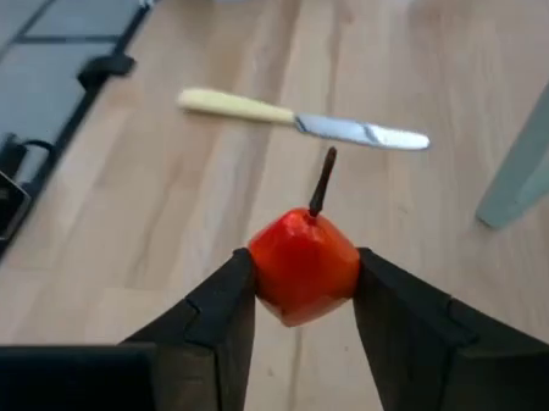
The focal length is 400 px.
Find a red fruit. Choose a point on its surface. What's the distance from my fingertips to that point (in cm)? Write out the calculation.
Where the fingertips would meet: at (301, 264), depth ≈ 10.9 cm
Red fruit: at (304, 266), depth ≈ 9.2 cm
Forward = object depth - fingertip depth = 9.2 - 10.9 = -1.7 cm
Right of the fingertips ≈ -0.1 cm
Down from the fingertips ≈ -0.2 cm
Straight-line distance = √(forward² + right² + down²) = √((-1.7)² + (-0.1)² + (-0.2)²) = 1.7 cm
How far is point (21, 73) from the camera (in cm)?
192.7
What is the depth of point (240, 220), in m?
0.28
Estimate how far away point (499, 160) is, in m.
0.28
